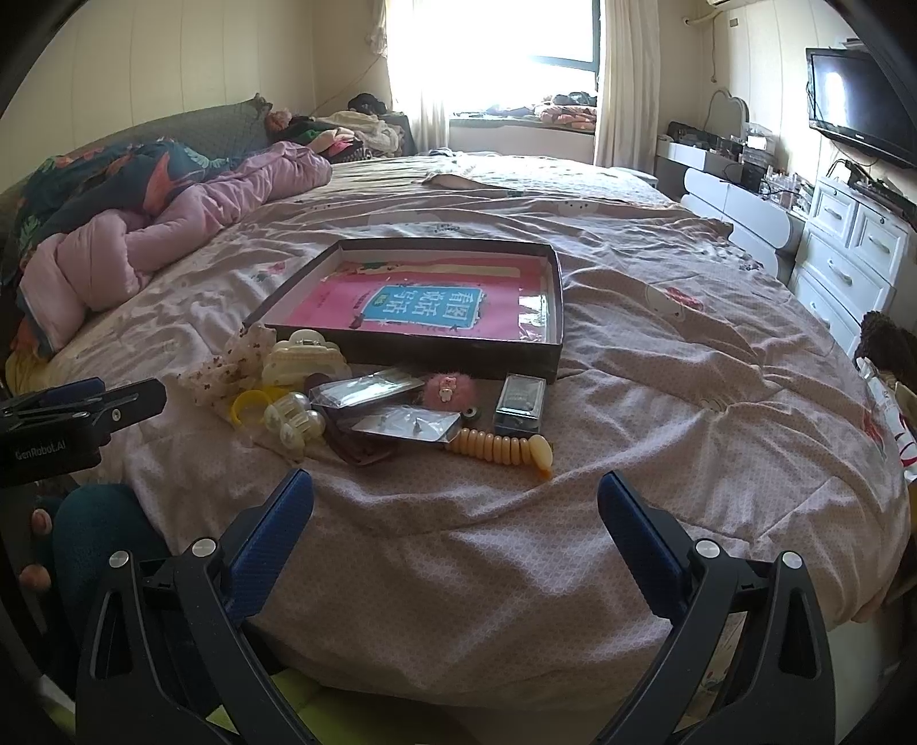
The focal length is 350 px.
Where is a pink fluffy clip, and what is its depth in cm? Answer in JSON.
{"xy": [450, 391], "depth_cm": 24.2}
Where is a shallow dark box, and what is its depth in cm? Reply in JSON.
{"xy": [482, 358], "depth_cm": 27.6}
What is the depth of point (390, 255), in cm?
47.3
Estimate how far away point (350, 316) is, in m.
0.369
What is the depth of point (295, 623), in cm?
14.9
